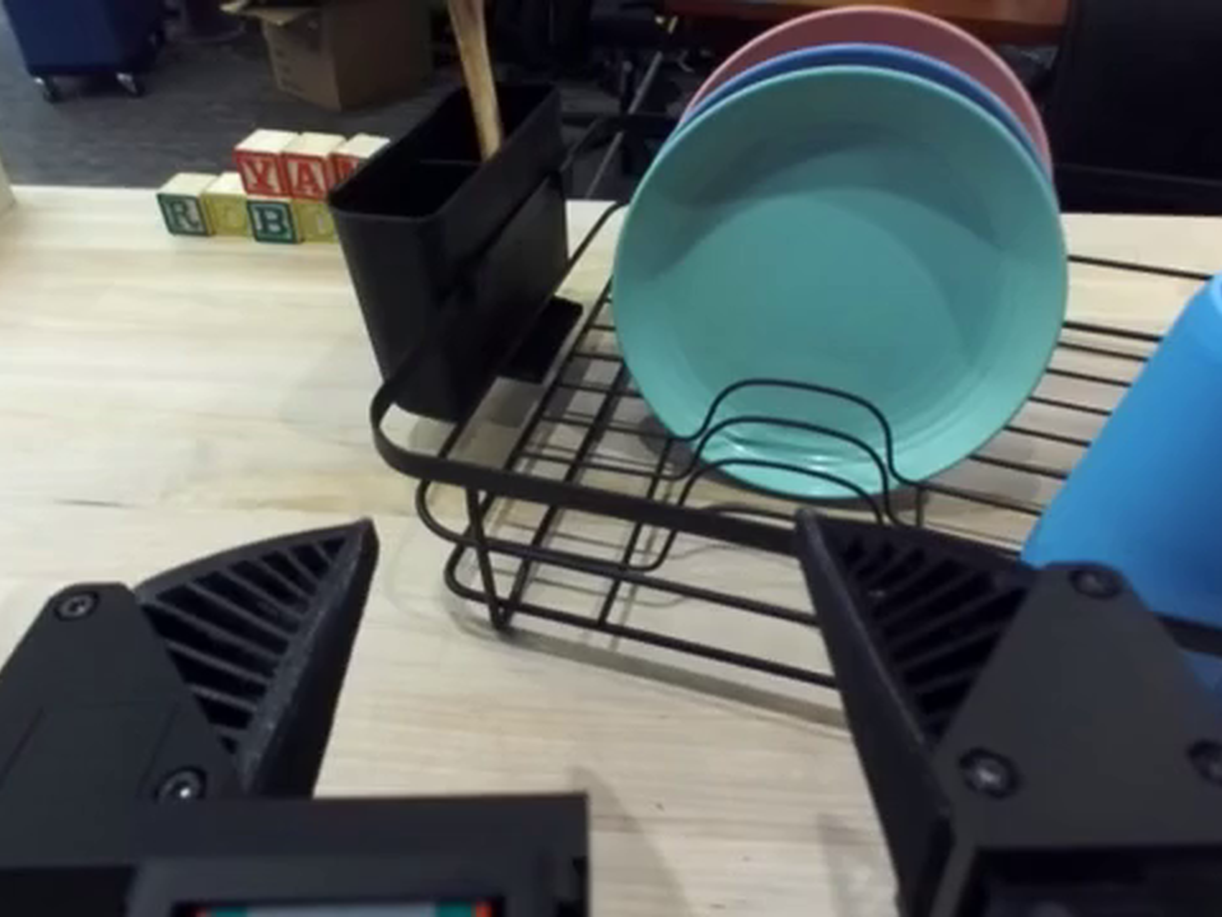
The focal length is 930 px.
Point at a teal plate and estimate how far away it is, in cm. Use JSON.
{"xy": [843, 255], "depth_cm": 38.1}
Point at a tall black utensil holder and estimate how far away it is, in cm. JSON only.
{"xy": [451, 220], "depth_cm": 35.2}
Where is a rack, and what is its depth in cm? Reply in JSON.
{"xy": [576, 500], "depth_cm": 28.3}
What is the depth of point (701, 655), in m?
0.345
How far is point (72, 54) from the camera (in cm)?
326.6
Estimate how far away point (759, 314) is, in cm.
40.2
